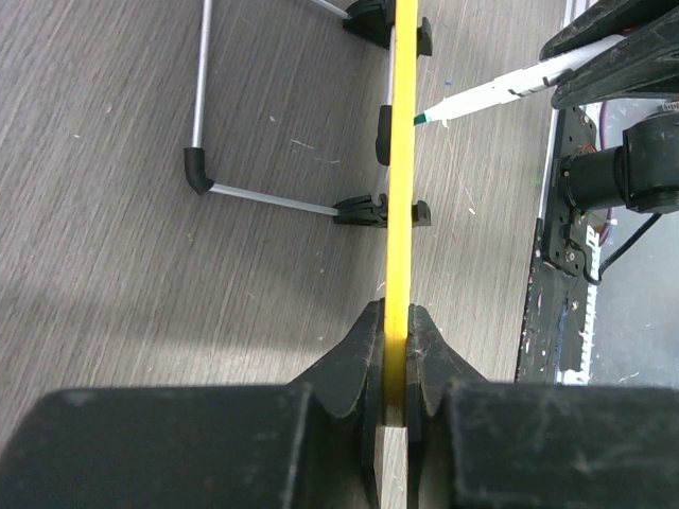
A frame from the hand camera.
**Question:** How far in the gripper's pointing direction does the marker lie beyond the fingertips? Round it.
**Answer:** 8 cm

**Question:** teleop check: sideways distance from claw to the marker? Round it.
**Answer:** 5 cm right

